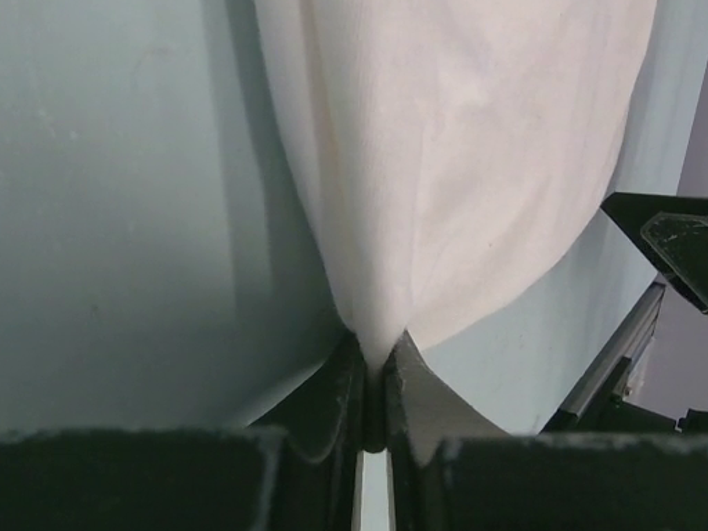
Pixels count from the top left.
Out of the point at (631, 235) and the point at (483, 47), closest to the camera is the point at (483, 47).
A straight line from the point at (519, 116) to the point at (643, 220) would be 7.6 inches long.
Looking through the camera, the point at (349, 51) is about 4.2 inches away.
Measured from the camera, the point at (519, 116) is 7.2 inches away.
The point at (513, 356) appears at a camera distance of 10.8 inches.
The point at (643, 220) appears at a camera distance of 13.0 inches.
